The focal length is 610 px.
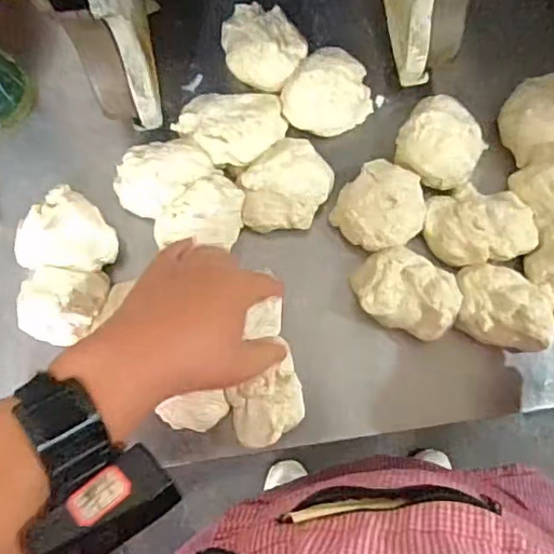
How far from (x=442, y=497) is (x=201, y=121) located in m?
0.34

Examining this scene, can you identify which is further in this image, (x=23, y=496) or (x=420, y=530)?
(x=420, y=530)

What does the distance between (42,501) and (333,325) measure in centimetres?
27.8

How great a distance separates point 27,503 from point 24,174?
1.117ft

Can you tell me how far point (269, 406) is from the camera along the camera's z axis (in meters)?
0.45

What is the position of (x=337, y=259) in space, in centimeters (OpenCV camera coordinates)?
(5.0, -1.4, 51.1)

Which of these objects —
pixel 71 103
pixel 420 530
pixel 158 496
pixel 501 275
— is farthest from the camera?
pixel 71 103

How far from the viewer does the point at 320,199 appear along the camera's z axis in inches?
19.54

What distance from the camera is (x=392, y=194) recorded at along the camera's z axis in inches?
18.74

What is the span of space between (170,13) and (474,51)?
12.46 inches

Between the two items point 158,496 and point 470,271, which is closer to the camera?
point 158,496

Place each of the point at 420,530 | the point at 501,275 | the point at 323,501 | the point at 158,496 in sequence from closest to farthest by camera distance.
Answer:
the point at 158,496
the point at 420,530
the point at 323,501
the point at 501,275

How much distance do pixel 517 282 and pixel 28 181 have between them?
0.42 meters

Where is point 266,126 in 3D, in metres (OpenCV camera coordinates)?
(-0.009, -0.121, 0.504)

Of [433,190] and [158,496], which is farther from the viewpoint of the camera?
[433,190]

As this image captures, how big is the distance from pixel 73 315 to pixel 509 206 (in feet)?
1.12

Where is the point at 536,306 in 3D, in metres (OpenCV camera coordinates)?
(0.192, 0.022, 0.454)

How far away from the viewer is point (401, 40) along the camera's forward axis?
0.50 m

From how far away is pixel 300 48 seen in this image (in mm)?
518

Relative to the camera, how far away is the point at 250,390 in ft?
1.45

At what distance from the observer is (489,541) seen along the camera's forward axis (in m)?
0.32

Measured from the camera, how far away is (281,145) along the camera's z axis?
496 mm

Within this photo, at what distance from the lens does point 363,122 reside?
1.751 ft
